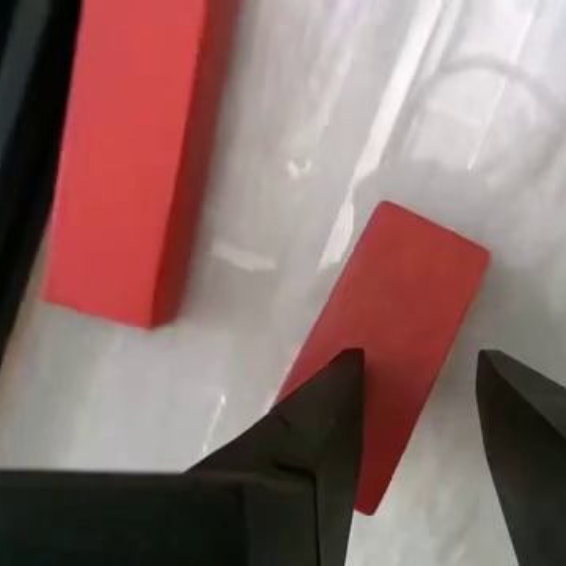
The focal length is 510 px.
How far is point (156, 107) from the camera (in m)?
0.10
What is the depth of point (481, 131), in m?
0.12
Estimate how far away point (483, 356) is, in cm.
10.1
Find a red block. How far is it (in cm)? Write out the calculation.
Pixel: (407, 285)
Edge pixels: (313, 326), (433, 384)
Size in pixels = sqrt((433 - 313)**2 + (384 - 326)**2) = 133 px
Real size ~ 2.7 cm
Distance from the camera = focal length * real size / size in pixels = 510 * 2.7 / 133 = 10.4 cm
